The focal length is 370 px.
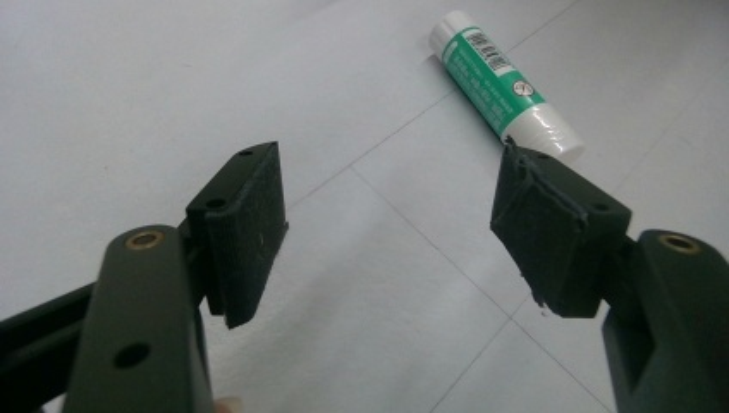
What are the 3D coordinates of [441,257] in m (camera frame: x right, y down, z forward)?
(0.031, 0.021, 0.153)

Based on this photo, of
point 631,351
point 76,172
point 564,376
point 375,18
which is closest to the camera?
point 631,351

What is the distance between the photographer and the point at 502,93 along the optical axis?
0.558 ft

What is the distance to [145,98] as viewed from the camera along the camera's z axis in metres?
0.182

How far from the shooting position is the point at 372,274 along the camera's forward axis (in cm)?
14.7

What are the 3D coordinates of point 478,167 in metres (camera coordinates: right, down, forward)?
(0.054, -0.018, 0.176)

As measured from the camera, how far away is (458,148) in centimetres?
18.1

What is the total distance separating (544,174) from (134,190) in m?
0.156

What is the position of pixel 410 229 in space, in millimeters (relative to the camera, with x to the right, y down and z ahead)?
(19, 10, 158)

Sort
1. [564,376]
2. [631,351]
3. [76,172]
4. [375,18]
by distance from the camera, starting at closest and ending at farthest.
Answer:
[631,351], [564,376], [76,172], [375,18]

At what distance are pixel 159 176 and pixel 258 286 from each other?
0.100 m

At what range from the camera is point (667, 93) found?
0.210 m

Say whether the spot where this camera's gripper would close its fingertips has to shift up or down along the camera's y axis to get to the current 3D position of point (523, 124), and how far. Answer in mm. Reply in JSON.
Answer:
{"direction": "up", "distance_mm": 31}

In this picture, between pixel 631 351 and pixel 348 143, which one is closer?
pixel 631 351

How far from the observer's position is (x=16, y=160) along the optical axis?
160 millimetres

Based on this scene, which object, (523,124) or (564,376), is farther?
(523,124)

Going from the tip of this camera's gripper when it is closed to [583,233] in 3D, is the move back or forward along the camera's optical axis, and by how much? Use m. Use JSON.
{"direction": "back", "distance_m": 0.035}

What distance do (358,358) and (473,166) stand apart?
101 mm

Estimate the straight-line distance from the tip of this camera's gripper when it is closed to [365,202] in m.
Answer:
0.056

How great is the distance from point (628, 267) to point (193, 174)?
0.518 ft

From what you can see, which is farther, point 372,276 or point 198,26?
point 198,26

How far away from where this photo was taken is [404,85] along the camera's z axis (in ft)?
0.655

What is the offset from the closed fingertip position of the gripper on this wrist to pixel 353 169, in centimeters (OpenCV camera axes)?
(-1.0, -1.2, 6.3)

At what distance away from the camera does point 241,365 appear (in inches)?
5.03

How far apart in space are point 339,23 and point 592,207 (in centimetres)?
19.2

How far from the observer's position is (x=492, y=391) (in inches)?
5.10

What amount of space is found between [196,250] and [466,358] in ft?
0.334
